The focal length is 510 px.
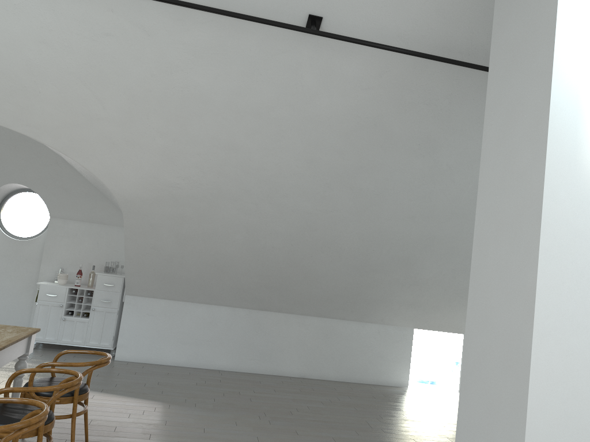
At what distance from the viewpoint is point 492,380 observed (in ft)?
10.1

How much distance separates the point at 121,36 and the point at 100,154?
1.43m

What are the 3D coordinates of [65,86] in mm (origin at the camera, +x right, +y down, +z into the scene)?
(-2091, -1091, 4651)

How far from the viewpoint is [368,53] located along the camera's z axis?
4.42 metres

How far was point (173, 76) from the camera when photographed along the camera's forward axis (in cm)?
458

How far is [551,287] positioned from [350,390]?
16.1ft

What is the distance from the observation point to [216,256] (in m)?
6.58

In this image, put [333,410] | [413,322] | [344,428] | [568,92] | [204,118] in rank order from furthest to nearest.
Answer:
[413,322], [333,410], [344,428], [204,118], [568,92]

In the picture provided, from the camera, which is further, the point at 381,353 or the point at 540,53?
the point at 381,353

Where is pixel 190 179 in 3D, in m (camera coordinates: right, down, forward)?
(-1.14, -0.28, 5.55)

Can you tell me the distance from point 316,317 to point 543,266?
5.18m

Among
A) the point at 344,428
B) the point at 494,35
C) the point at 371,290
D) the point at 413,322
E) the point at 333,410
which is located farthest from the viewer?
the point at 413,322

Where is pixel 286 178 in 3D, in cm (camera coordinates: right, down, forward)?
(-9, -30, 554)

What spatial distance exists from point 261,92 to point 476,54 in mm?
1931

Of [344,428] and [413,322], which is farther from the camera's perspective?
[413,322]

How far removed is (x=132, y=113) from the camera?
4879 millimetres

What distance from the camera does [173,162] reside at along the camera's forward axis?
5.35m

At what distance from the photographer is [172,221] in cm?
606

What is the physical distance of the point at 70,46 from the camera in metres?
4.36

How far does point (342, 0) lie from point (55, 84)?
267cm

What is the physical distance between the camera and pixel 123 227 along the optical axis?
800 cm

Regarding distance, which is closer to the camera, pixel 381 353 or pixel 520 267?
pixel 520 267

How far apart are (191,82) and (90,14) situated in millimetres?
970
